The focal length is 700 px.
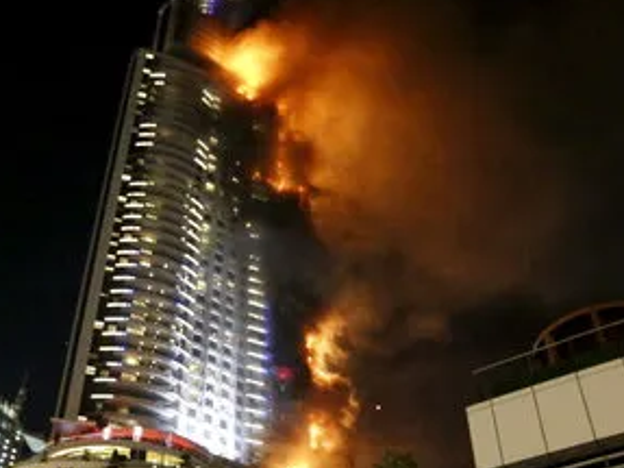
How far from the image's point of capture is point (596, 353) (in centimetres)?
2188

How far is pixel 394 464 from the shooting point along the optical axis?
148 feet

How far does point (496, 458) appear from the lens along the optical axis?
21208 millimetres

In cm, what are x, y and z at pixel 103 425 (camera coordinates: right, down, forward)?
(-2296, 2108, 7318)

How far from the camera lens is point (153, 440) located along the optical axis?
72195 mm

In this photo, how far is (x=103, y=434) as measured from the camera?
227 ft

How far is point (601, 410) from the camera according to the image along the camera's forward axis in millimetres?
20227

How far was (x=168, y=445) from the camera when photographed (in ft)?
240

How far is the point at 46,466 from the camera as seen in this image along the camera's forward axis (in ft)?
199

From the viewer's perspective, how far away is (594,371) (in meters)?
21.0
